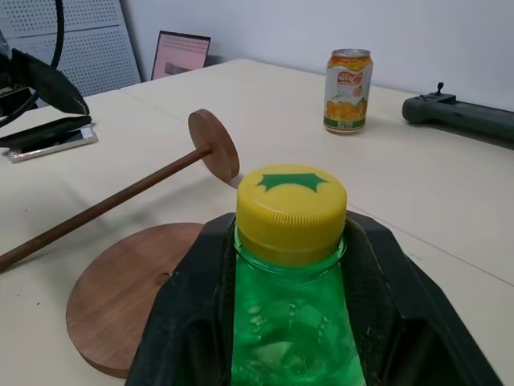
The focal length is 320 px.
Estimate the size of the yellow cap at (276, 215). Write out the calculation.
Actual span ≈ 2.7 cm
Edges: (236, 215), (345, 215)
Span in pixels = 345 − 236 = 109 px
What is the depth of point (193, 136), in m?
0.386
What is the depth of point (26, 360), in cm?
21.2
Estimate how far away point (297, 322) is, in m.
0.090
